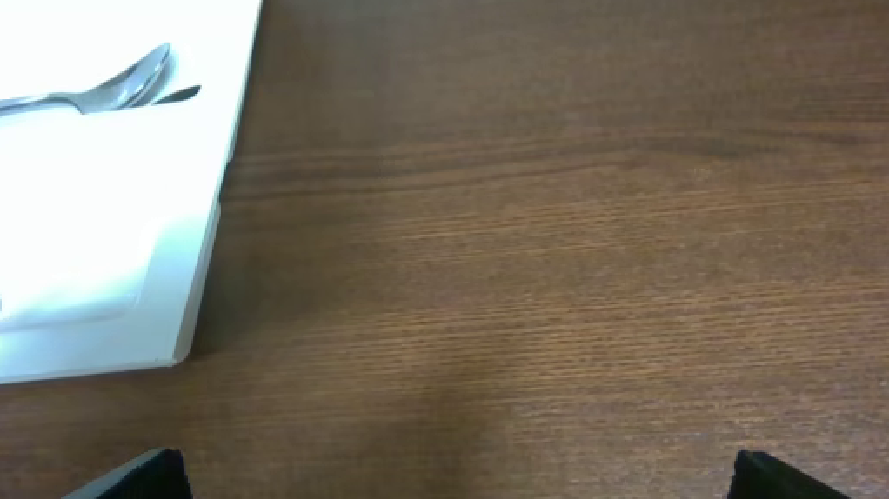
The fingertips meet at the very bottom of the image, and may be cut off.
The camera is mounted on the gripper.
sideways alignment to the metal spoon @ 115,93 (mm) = 180 left
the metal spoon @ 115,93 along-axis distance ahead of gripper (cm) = 23.6
